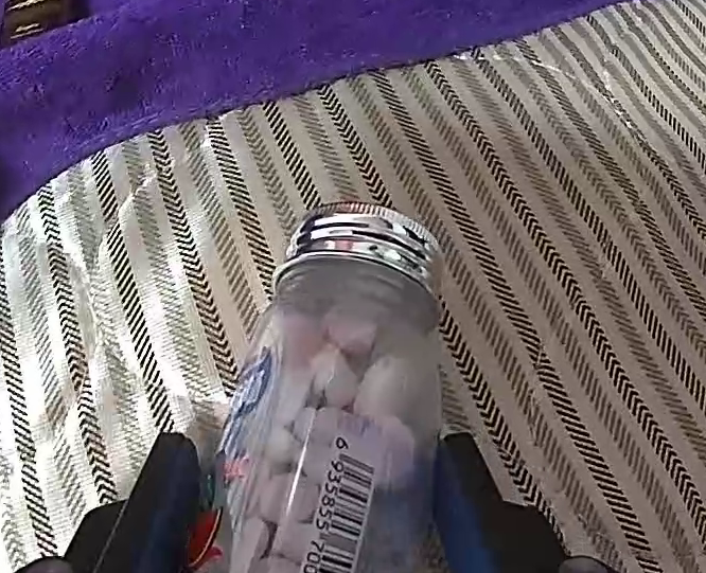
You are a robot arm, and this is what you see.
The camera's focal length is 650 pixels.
From the camera, how far is the spot at pixel (373, 476), in millimetres? About 95 millimetres from the camera.
Depth estimate for the spot at pixel (351, 352), please. [millimetres] About 104 millimetres from the camera.
Is the spot at pixel (702, 541) farther from the camera than the spot at pixel (502, 47)? (Y/N) N.
Based on this photo, what's the distance between the spot at pixel (373, 476) and the spot at pixel (86, 144), in millimetres? About 112 millimetres apart.
Say whether the spot at pixel (278, 179) is located less than 350 millimetres from the camera that shot this. (Y/N) Y.
Tell me the distance between the camera and the spot at pixel (690, 64). [millimetres] Maybe 190 millimetres.
Measure the spot at pixel (278, 179) to the spot at pixel (351, 352), straight line. [millimetres] Somewhere around 67 millimetres.
Distance of the spot at pixel (702, 541) relative to the spot at pixel (690, 64), in millimetres? Straight line: 153 millimetres.
